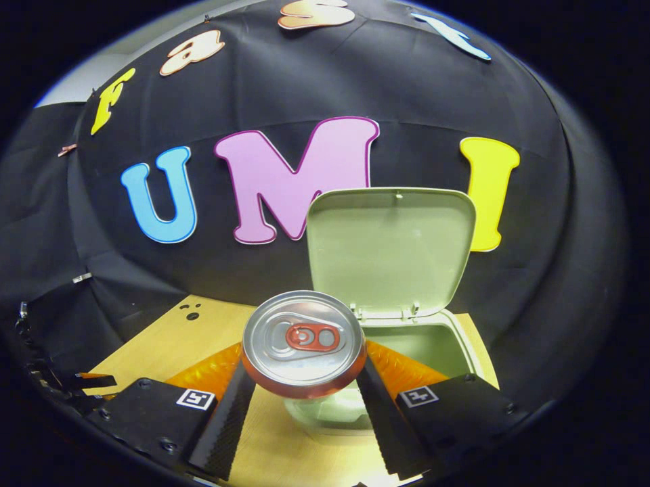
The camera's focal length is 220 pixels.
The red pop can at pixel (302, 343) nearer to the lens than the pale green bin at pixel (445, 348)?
Yep.
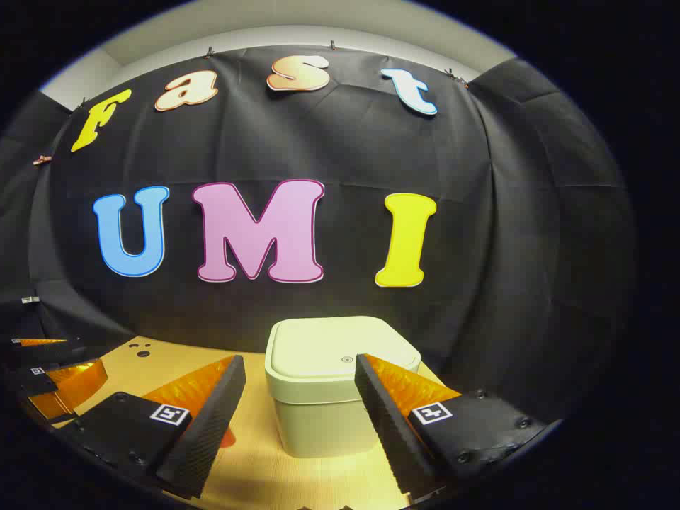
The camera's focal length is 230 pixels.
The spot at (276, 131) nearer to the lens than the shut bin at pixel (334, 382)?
Nope.
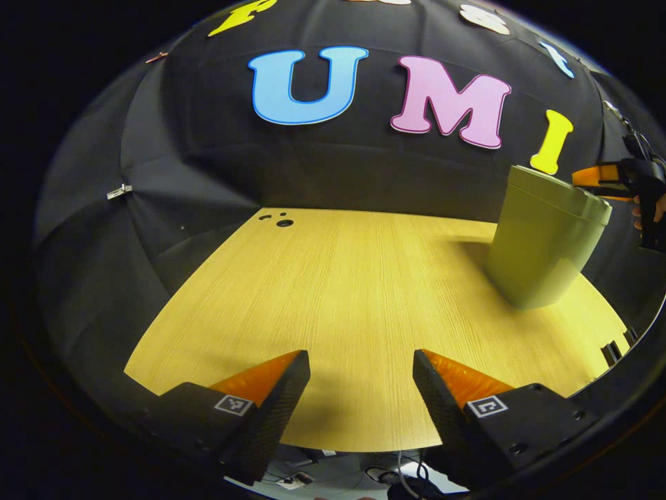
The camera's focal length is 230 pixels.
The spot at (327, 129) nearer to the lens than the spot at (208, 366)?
Nope.
